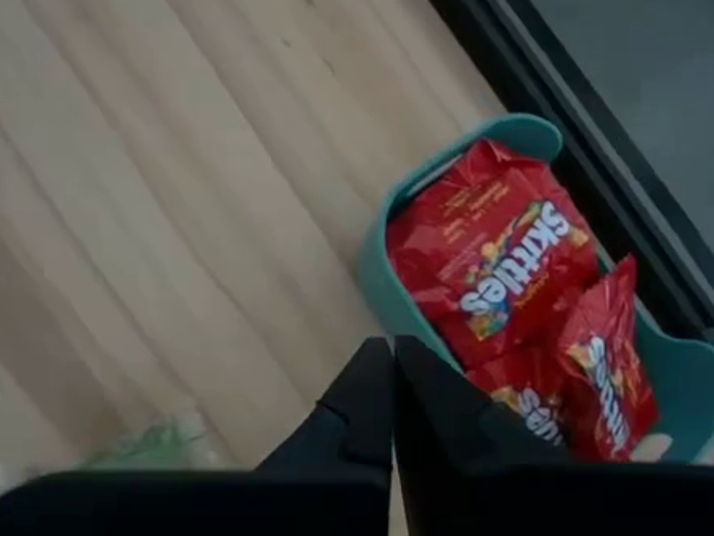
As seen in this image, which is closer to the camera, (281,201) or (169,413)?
(169,413)

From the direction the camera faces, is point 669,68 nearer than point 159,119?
No

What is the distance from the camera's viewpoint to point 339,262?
0.799 ft

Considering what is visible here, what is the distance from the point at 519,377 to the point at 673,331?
13.4 centimetres

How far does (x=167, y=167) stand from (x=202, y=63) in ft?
0.183

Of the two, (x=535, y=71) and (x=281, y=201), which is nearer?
(x=281, y=201)

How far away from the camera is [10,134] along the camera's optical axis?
0.210 meters

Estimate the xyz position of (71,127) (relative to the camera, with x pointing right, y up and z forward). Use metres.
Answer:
(-0.124, 0.061, 0.219)

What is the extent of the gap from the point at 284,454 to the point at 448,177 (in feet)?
0.546

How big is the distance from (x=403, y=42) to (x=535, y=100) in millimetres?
77

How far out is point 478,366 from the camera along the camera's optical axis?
0.209 m

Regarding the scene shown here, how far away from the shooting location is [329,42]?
26.8 cm

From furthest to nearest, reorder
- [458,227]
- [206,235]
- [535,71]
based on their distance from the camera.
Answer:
1. [535,71]
2. [206,235]
3. [458,227]

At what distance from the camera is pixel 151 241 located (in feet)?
0.719

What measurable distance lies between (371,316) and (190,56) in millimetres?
149

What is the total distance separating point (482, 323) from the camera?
0.680ft

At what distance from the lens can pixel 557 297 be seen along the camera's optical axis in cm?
21.2

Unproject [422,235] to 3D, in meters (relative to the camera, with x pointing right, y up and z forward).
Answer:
(0.025, 0.013, 0.204)

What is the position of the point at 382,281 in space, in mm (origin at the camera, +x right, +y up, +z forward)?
(10, -5, 208)

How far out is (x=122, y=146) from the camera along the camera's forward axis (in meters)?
0.224

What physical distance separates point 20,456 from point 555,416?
0.668 ft

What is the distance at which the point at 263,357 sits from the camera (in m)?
0.224

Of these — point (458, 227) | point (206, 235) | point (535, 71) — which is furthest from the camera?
point (535, 71)
